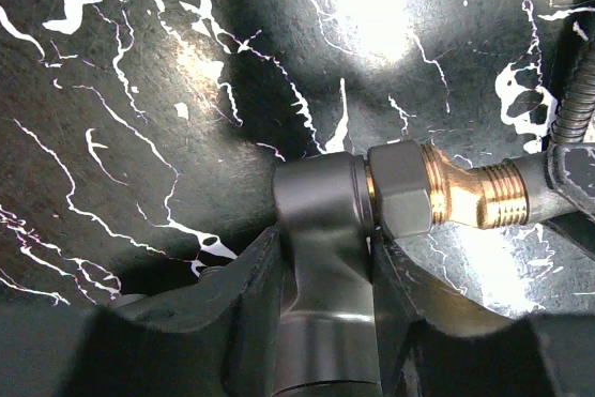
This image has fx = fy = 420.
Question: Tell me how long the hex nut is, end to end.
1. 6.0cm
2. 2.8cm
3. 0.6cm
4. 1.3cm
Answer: 2. 2.8cm

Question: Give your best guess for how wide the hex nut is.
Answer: 1.5cm.

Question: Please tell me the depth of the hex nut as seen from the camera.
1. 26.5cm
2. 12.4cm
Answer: 2. 12.4cm

